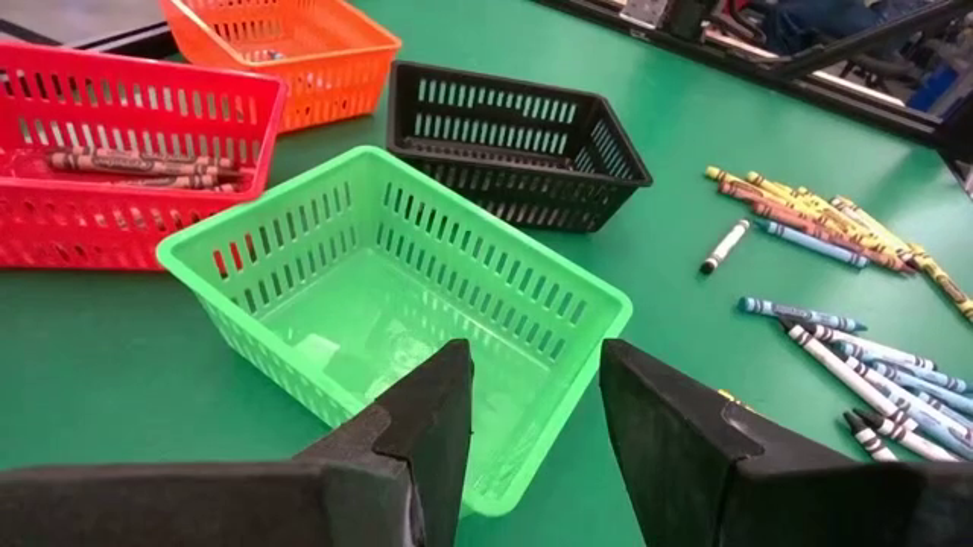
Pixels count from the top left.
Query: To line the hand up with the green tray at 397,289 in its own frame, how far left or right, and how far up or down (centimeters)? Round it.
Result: The in-plane displacement from the gripper axis to the green tray at 397,289 amounts to 6 cm to the left and 4 cm down.
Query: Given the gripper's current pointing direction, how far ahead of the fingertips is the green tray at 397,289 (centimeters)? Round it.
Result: 15 cm ahead.
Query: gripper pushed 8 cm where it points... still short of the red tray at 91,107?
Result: yes
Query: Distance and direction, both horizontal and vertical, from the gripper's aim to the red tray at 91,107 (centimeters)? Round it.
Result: Shift 22 cm to the left and 5 cm up.
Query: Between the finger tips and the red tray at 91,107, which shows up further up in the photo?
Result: In the photo, the red tray at 91,107 appears further up.
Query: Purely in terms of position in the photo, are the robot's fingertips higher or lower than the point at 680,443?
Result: In the photo, the robot's fingertips appear higher than the point at 680,443.
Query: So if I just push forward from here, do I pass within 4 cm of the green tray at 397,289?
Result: no
